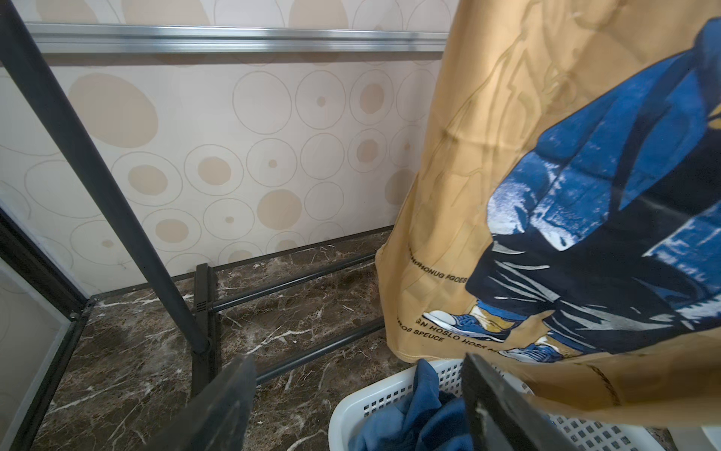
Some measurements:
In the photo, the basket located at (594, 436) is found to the right of the gripper.
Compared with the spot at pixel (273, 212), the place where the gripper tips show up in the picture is lower.
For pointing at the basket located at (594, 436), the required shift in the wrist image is down.
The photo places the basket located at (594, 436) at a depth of 324 mm.
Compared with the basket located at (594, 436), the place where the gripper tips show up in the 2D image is higher.
